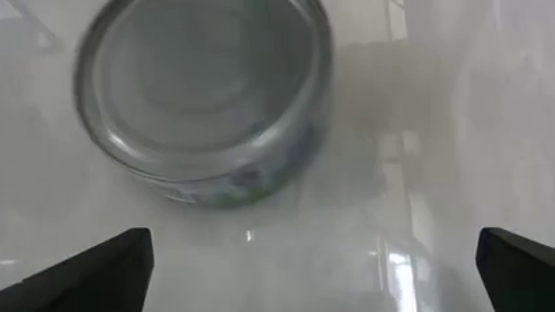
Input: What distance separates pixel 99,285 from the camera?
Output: 3.1 inches
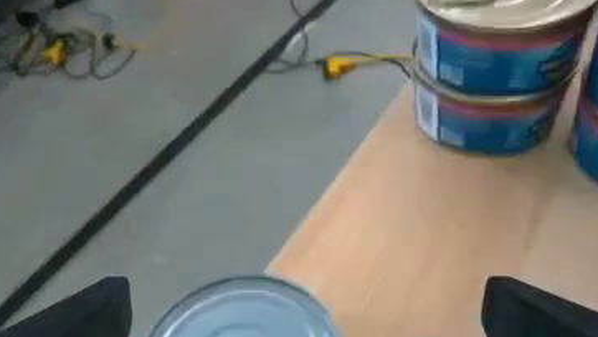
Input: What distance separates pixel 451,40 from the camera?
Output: 10.1 inches
